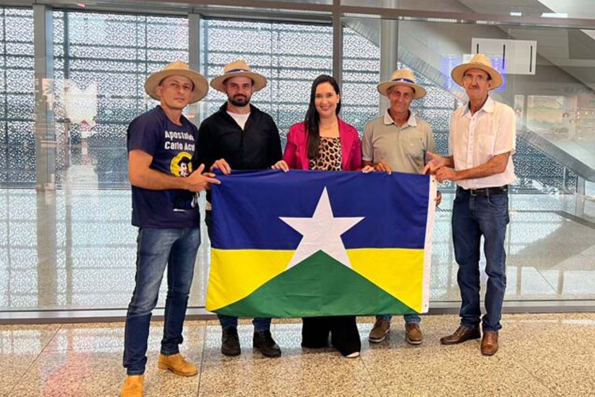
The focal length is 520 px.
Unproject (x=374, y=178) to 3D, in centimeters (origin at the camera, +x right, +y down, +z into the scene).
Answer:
(44, -11, 294)

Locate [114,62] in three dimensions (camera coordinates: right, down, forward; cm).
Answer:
(-160, -119, 454)

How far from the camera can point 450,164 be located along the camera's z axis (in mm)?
3209

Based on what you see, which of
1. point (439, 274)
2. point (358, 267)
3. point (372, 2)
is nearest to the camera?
point (358, 267)

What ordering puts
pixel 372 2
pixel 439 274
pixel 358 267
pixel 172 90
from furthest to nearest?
pixel 439 274 > pixel 372 2 > pixel 358 267 > pixel 172 90

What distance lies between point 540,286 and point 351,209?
2454 mm

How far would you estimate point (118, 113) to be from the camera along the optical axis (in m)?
4.36

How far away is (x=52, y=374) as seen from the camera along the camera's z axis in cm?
272

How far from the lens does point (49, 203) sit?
16.3 ft

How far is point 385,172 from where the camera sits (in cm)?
295

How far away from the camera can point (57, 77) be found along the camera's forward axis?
13.6 ft

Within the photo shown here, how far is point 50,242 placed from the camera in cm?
552

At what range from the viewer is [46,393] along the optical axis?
2525 mm

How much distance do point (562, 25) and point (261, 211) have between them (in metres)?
2.74

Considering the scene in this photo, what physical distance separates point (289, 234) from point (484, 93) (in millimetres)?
1418

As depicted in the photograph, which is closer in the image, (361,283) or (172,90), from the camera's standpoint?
(172,90)

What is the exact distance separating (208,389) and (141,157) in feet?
3.95

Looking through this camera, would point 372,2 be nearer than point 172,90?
No

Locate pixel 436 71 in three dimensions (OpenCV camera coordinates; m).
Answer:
(1.11, -1.02, 4.14)

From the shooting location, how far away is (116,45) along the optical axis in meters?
4.52

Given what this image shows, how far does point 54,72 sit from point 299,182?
2518 mm

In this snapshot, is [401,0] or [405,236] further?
[401,0]

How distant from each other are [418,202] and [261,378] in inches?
51.7
